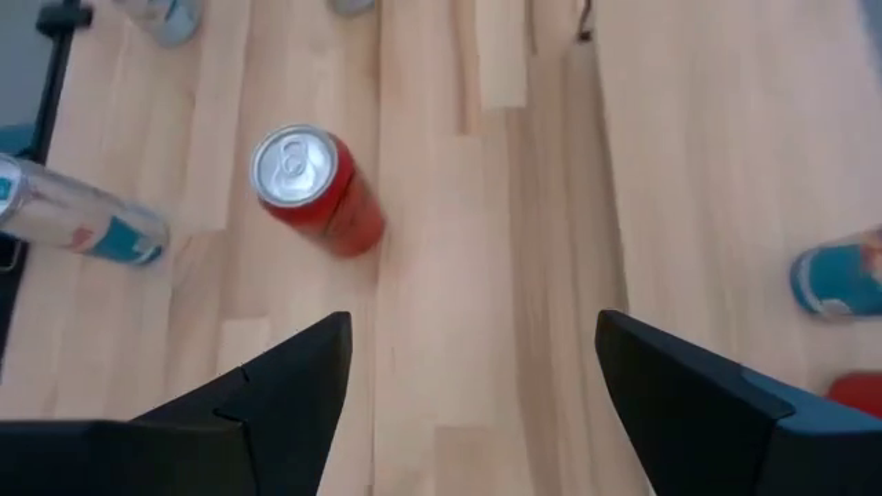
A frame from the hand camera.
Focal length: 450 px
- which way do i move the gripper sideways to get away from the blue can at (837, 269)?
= left
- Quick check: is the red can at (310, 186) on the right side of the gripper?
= no
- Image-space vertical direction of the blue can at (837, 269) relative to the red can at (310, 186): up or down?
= down
